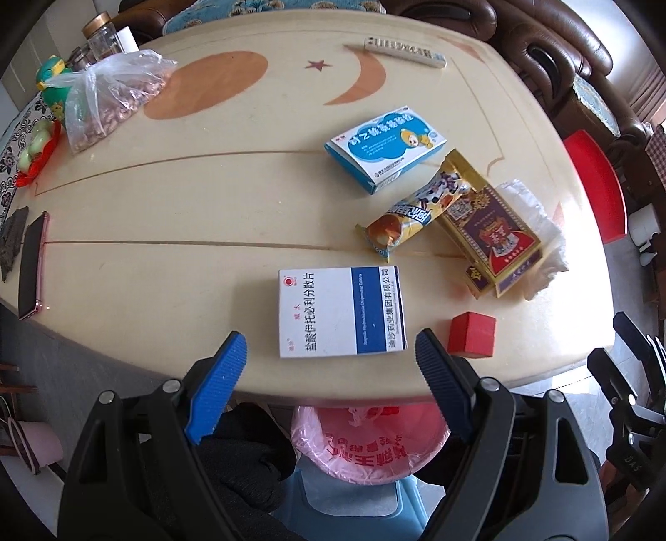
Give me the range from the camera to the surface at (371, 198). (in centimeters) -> Looks like 22.3 centimeters.
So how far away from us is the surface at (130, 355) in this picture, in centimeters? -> 17.0 centimeters.
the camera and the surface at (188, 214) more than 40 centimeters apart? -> No
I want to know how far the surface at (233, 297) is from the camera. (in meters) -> Maybe 0.192 meters.
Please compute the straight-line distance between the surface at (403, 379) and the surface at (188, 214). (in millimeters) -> The distance is about 237 millimeters.
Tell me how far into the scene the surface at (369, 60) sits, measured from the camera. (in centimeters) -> Somewhere near 30.1 centimeters.
